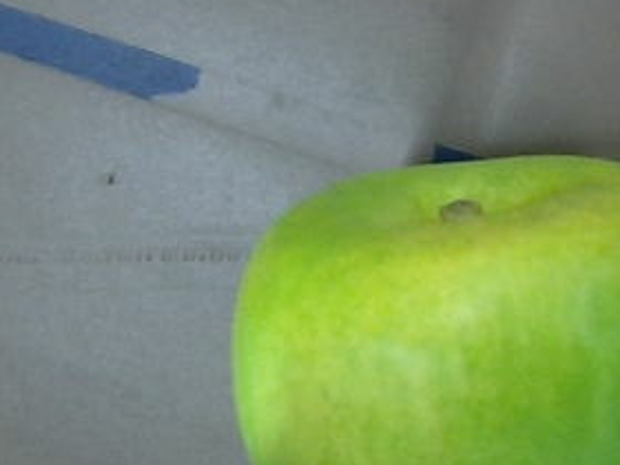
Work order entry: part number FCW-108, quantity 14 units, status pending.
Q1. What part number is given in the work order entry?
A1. FCW-108

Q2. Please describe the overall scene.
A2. A large, rounded green fruit with yellowish patches and a short brown stem fills the lower right of the view, partly cut off by the frame. Behind it is a plain grey surface with a blue strip at the upper left and a small dark blue piece just behind the fruit.

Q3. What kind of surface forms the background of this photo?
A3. The background is a plain, greyish surface with a few small marks and a faint perforated line.

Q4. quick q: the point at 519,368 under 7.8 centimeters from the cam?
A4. No

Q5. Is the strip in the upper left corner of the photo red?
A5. No, it is blue.

